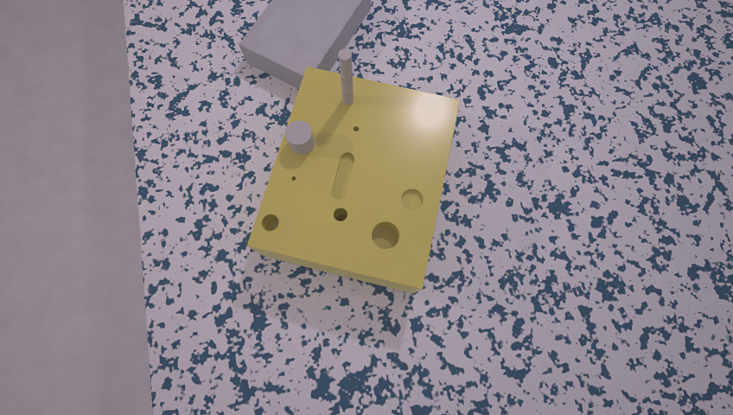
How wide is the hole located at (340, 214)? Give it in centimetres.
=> 1.3 cm
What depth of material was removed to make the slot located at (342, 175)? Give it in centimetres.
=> 0.5 cm
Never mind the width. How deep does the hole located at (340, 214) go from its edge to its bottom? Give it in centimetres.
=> 2.5 cm
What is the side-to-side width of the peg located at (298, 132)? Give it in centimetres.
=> 2.4 cm
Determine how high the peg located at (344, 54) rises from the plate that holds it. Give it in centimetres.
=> 7.0 cm
